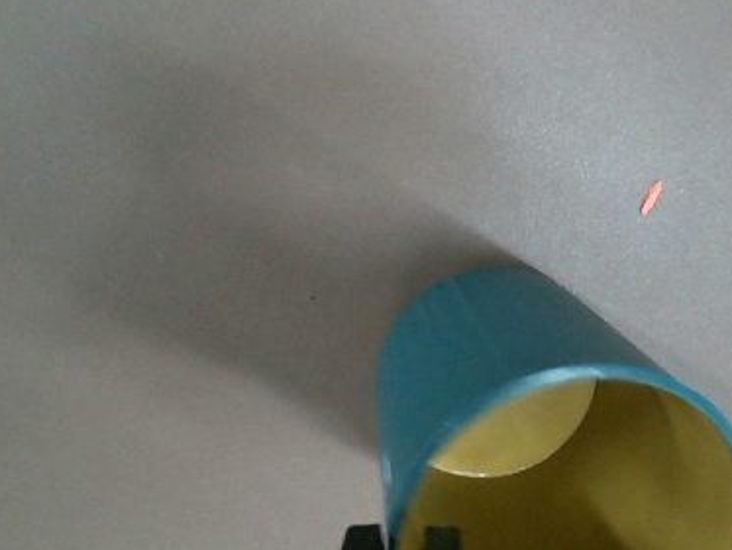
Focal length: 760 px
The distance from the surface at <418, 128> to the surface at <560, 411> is 10.2 cm.
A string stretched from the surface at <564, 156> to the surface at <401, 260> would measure 6.0 cm.
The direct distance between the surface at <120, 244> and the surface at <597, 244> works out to 15.0 cm.
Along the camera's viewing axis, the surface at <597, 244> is 23.5 cm out.
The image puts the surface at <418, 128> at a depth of 23.2 cm.
